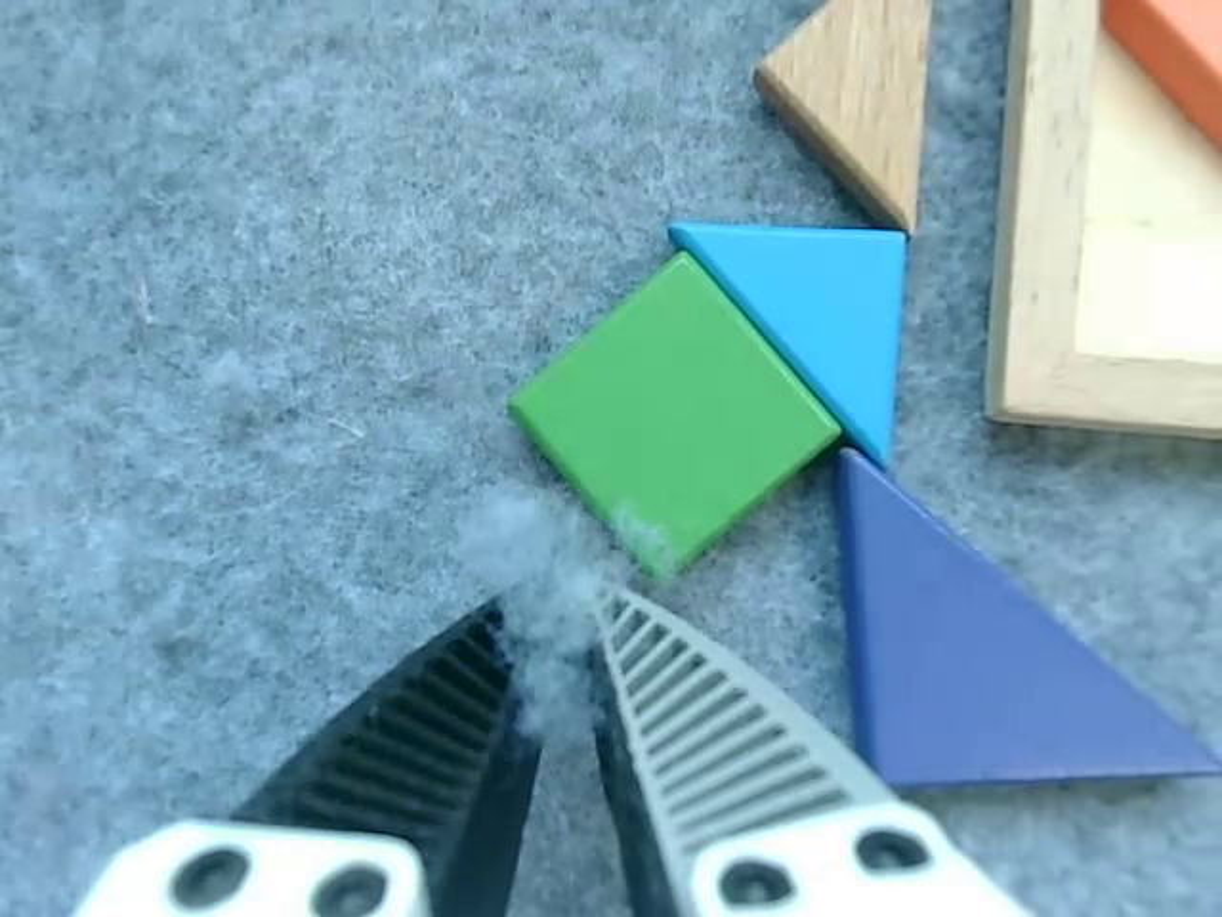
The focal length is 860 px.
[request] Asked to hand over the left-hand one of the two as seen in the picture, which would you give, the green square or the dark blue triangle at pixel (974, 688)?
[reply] the green square
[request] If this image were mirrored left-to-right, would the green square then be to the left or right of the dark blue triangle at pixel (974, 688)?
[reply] right
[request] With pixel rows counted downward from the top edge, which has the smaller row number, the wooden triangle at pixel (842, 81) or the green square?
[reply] the wooden triangle
